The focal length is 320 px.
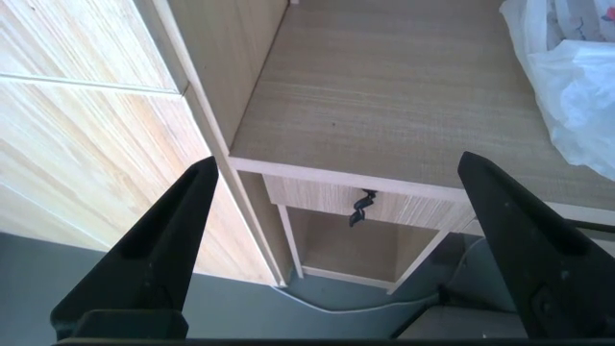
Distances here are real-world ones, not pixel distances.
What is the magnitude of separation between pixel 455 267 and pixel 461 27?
785 mm

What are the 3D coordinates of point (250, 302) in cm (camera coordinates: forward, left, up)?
(100.5, 18.8, -39.6)

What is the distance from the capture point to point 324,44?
1.639 feet

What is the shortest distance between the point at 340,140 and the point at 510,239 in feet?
1.02

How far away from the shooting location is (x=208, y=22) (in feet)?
0.97

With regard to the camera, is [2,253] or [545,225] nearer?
[545,225]

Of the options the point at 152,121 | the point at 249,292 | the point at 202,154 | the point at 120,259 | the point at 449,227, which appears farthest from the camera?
the point at 249,292

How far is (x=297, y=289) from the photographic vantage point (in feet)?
3.34

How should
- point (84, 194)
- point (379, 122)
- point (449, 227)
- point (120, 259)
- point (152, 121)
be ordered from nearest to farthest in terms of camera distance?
point (120, 259) → point (152, 121) → point (379, 122) → point (449, 227) → point (84, 194)

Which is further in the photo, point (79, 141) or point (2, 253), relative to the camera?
point (2, 253)

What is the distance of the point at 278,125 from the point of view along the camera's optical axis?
417 mm

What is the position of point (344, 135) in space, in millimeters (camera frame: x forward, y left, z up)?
(405, -45, 55)

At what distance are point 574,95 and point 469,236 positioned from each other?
2.779ft

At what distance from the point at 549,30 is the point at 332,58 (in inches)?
10.73

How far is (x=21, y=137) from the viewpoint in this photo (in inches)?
16.33

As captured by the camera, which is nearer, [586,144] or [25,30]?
[25,30]

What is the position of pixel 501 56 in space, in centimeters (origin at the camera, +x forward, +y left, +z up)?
(47.8, -29.2, 18.6)

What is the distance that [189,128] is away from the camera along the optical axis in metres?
0.33

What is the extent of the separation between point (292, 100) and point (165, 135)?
0.569 feet

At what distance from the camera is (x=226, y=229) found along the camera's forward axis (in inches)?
22.95

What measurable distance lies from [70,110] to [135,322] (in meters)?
0.37

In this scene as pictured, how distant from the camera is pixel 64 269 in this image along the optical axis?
103.5 centimetres

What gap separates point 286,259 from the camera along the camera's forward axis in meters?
0.91
